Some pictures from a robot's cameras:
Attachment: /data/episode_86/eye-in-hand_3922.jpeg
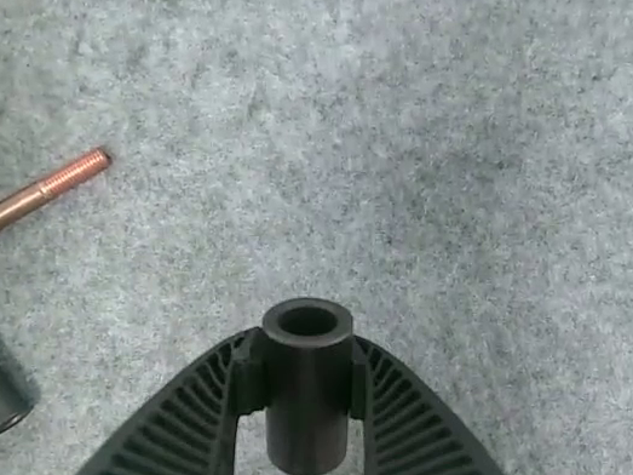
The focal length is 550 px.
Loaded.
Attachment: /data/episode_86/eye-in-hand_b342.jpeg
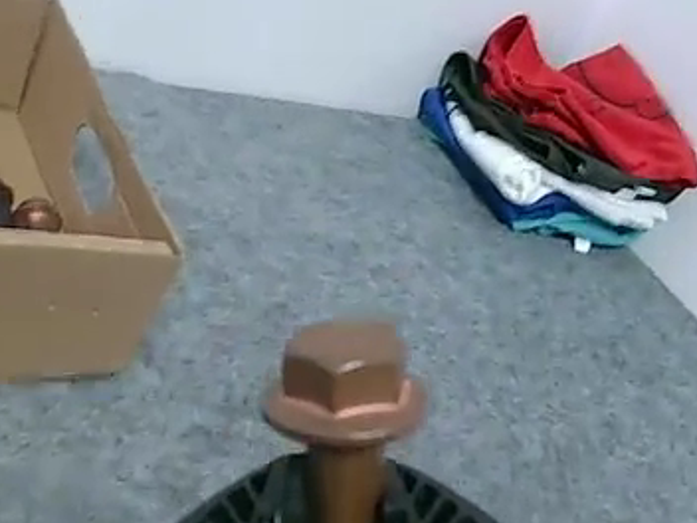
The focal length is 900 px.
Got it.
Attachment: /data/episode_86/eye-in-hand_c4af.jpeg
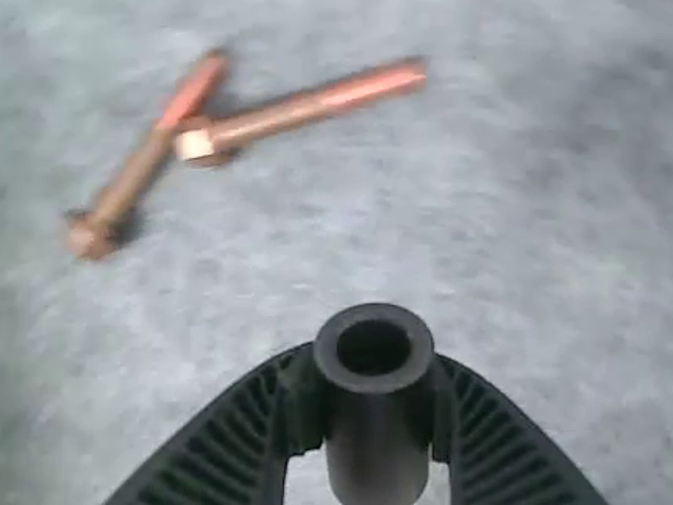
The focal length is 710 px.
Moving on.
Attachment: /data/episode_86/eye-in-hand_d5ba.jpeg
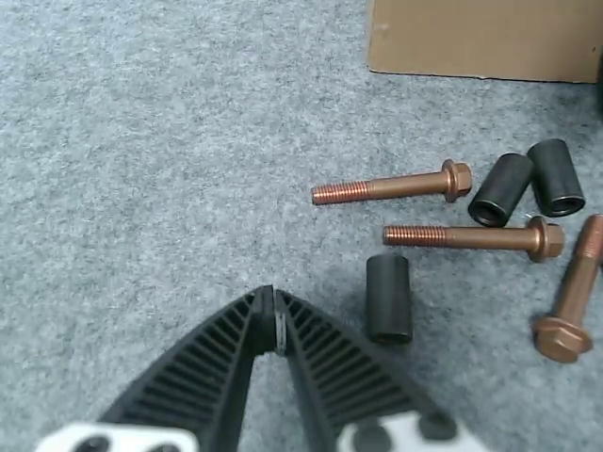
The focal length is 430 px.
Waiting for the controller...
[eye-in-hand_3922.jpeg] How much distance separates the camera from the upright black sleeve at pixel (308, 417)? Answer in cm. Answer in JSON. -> {"result_cm": 12.2}
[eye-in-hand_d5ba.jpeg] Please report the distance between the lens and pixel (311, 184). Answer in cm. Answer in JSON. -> {"result_cm": 16.5}
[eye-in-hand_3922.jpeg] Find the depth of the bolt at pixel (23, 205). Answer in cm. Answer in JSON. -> {"result_cm": 22.9}
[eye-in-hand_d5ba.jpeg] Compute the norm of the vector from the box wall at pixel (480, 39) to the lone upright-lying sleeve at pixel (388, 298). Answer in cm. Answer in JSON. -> {"result_cm": 12.5}
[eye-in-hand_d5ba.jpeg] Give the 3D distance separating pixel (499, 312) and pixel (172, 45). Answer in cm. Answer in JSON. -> {"result_cm": 17.1}
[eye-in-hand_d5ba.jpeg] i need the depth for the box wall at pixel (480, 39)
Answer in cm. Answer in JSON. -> {"result_cm": 18.7}
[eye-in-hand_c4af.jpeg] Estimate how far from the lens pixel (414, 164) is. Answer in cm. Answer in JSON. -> {"result_cm": 22.1}
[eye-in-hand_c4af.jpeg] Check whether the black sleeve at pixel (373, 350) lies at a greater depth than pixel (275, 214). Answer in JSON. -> {"result": false}
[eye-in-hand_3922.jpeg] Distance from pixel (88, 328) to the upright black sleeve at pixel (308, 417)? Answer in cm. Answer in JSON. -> {"result_cm": 14.4}
